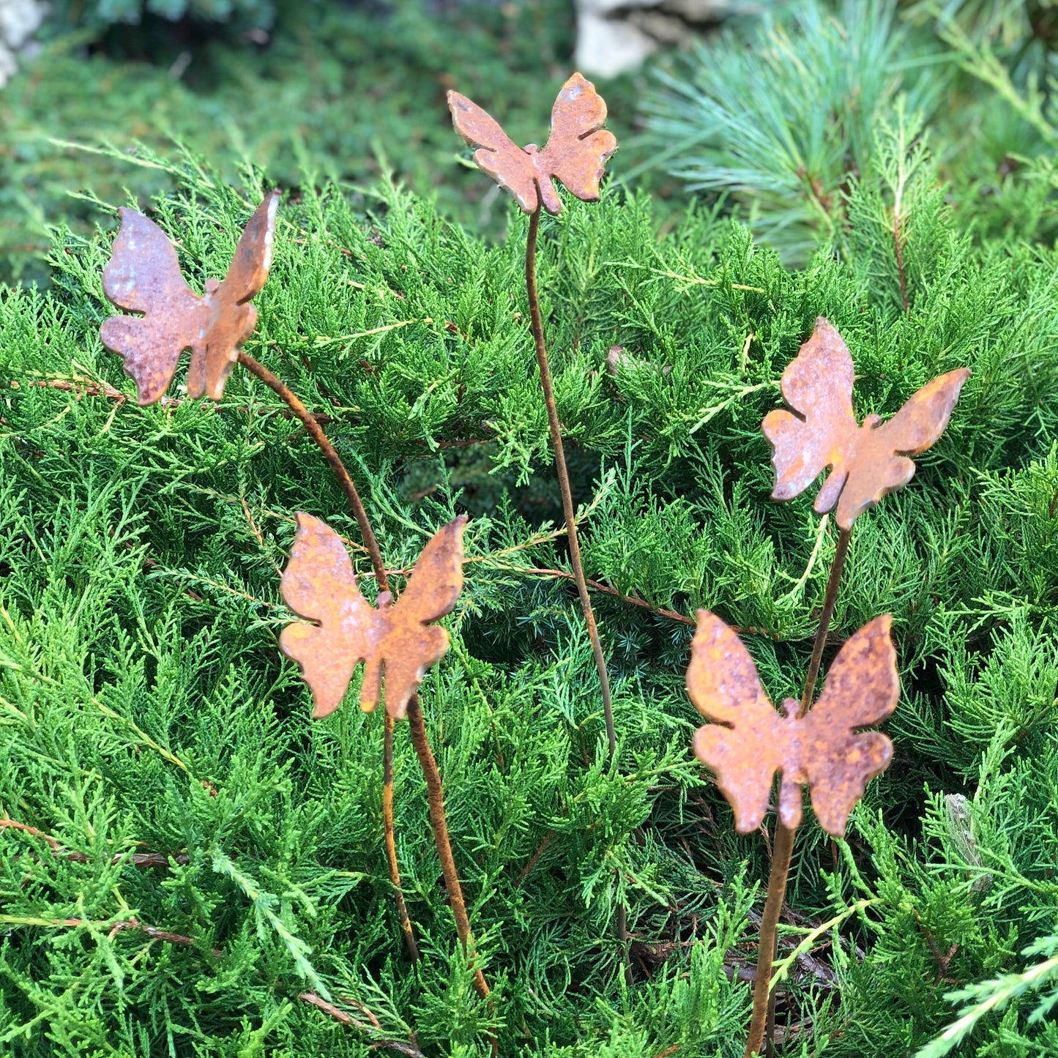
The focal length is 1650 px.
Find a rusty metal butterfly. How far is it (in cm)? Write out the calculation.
Location: (788, 734)
Edges: (699, 711), (888, 739)
Size in the image = √((888 − 699)² + (739 − 711)²) = 191 px
Physical size ≈ 7.2 cm
Distance from the camera = focal length × physical size ÷ size in the image = 1650 × 7.2 ÷ 191 = 62.2 cm
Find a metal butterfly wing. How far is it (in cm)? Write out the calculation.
Location: (842, 724)
Edges: (819, 823), (884, 613)
Size in the image = √((884 − 819)² + (823 − 613)²) = 220 px
Physical size ≈ 8.3 cm
Distance from the camera = focal length × physical size ÷ size in the image = 1650 × 8.3 ÷ 220 = 62.3 cm
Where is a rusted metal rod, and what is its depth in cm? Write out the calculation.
Location: (573, 539)
Edges: (531, 216), (627, 977)
Size in the image = √((627 − 531)² + (977 − 216)²) = 767 px
Physical size ≈ 33.7 cm
Distance from the camera = focal length × physical size ÷ size in the image = 1650 × 33.7 ÷ 767 = 72.5 cm
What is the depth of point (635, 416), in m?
0.932
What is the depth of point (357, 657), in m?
0.655
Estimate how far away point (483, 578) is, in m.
0.872
